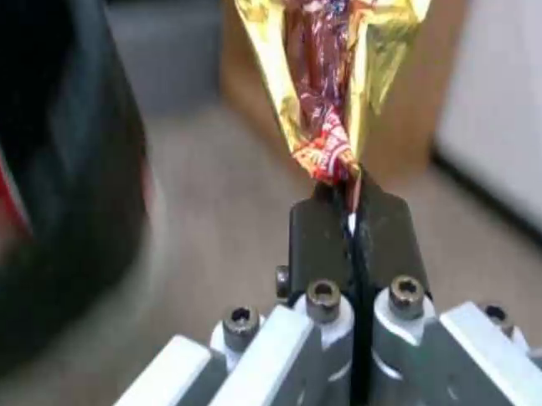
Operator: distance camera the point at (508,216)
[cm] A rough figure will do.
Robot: Roughly 79 cm from the viewpoint.
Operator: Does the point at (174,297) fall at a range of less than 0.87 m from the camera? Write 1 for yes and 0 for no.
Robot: 1
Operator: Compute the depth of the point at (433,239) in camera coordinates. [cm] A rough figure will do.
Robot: 78 cm, roughly.
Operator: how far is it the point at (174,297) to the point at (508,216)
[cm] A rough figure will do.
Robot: About 65 cm, straight-line.
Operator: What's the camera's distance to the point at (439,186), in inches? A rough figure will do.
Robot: Estimated at 35 in.
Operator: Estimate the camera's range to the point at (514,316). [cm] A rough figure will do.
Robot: Approximately 66 cm.
